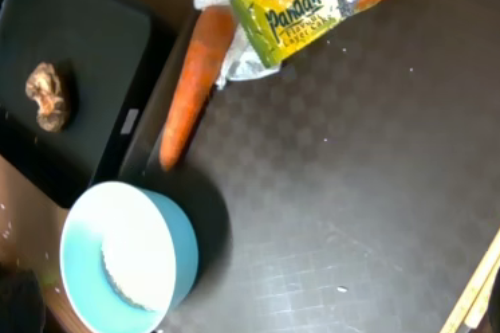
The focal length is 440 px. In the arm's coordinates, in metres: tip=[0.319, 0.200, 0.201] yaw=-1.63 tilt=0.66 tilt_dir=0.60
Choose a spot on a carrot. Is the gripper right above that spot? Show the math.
Carrot: pixel (215, 23)
Spot straight below the gripper: (409, 224)
Gap right in the picture ≈ -0.132 m
Gap up in the picture ≈ 0.143 m
Picture right, in the arm's axes = (cos(yaw), sin(yaw)) = (cos(-1.63), sin(-1.63)) = (-0.059, -0.998)
Picture up, in the arm's axes = (-sin(yaw), cos(yaw)) = (0.998, -0.059)
Move = gap right × picture right + gap up × picture up = -0.132 × (-0.059, -0.998) + 0.143 × (0.998, -0.059) = (0.151, 0.123) m
Goal = tip + move = (0.319, 0.200) + (0.151, 0.123) = (0.470, 0.323) m
Length of the move = √(0.151² + 0.123²) = 0.195 m
Lined up (within 0.02 m)? 0.195 ≥ 0.02, so no
